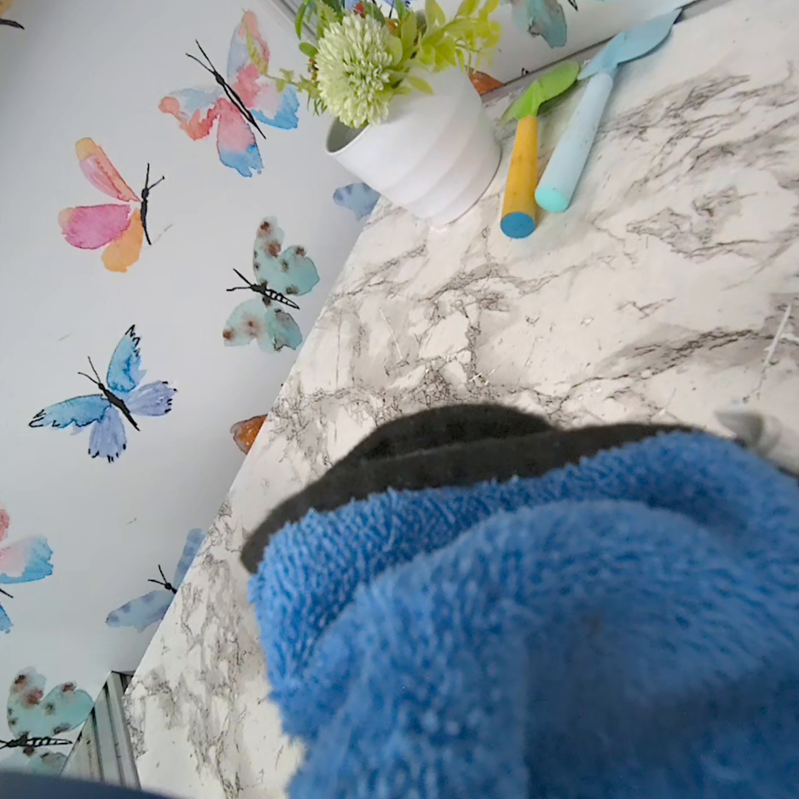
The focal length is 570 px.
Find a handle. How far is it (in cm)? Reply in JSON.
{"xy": [562, 175], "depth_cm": 40.4}
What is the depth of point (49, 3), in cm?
53.3
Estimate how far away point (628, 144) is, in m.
0.393
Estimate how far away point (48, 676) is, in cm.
64.7
